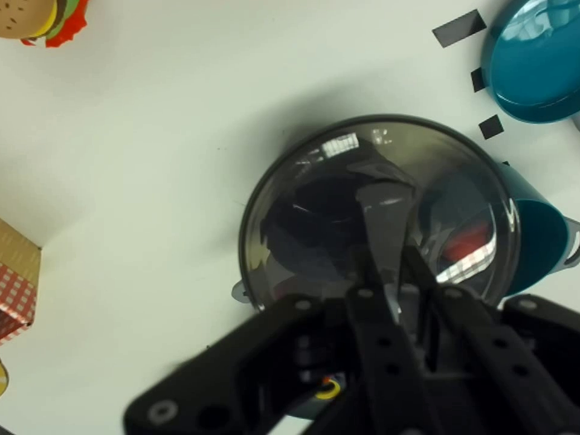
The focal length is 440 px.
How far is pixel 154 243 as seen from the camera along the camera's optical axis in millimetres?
459

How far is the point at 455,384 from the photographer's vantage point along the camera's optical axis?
3.68 inches

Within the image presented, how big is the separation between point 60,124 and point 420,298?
0.356m

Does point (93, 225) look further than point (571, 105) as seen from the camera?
Yes

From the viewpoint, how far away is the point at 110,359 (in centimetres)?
55.7

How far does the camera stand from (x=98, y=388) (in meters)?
0.589

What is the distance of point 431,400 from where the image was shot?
81 mm

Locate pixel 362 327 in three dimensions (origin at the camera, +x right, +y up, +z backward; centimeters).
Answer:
(1.7, -2.6, -10.4)

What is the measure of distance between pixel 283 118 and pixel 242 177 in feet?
0.231

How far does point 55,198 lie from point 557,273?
548mm

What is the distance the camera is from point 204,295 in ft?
1.655

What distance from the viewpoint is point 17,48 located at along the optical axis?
346 mm

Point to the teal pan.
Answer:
[562,60]

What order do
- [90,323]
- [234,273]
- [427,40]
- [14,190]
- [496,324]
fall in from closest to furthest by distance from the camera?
[496,324], [427,40], [14,190], [234,273], [90,323]

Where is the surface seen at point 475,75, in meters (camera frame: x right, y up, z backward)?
(0.159, 0.121, -0.376)

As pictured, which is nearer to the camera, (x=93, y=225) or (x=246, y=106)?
(x=246, y=106)

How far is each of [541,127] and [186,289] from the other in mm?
396

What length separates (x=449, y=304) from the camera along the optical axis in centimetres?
12.0

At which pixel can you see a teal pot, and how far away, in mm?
(541,248), 405 mm
